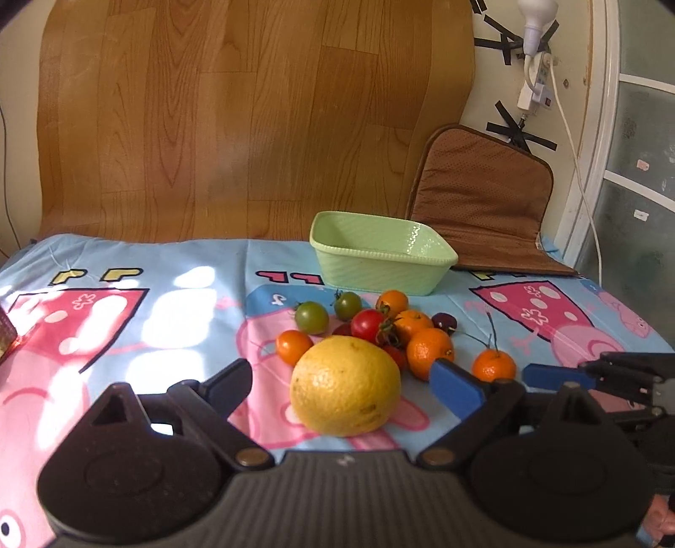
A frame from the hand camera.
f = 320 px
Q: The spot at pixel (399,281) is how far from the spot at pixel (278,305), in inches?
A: 5.4
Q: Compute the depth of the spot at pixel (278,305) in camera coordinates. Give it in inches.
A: 12.0
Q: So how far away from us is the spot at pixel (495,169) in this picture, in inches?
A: 21.2
